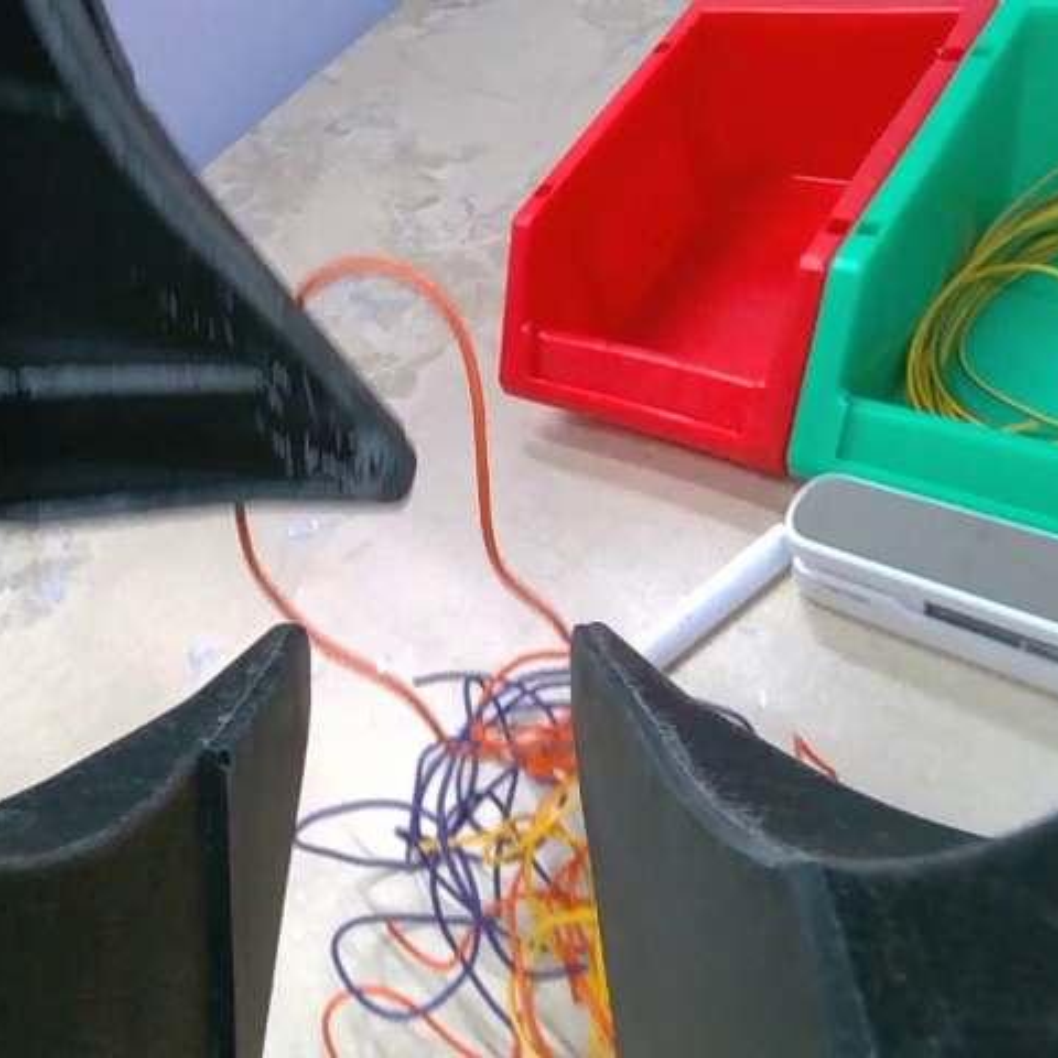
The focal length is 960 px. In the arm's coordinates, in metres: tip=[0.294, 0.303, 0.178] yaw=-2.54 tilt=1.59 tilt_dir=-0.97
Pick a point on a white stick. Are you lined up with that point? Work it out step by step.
White stick: at (763, 560)
Where the gripper would land if lowered straight down: (658, 948)
Gap right in the picture ≈ 0.054 m
Gap up in the picture ≈ 0.114 m
Picture right, in the arm's axes = (cos(yaw), sin(yaw)) = (cos(-2.54), sin(-2.54)) = (-0.824, -0.566)
Picture up, in the arm's axes = (-sin(yaw), cos(yaw)) = (0.566, -0.824)
Move = gap right × picture right + gap up × picture up = 0.054 × (-0.824, -0.566) + 0.114 × (0.566, -0.824) = (0.020, -0.124) m
Goal = tip + move = (0.294, 0.303) + (0.020, -0.124) = (0.314, 0.179) m
Distance to move = √(0.020² + (-0.124)²) = 0.126 m
Lined up (within 0.02 m)? 0.126 ≥ 0.02, so no
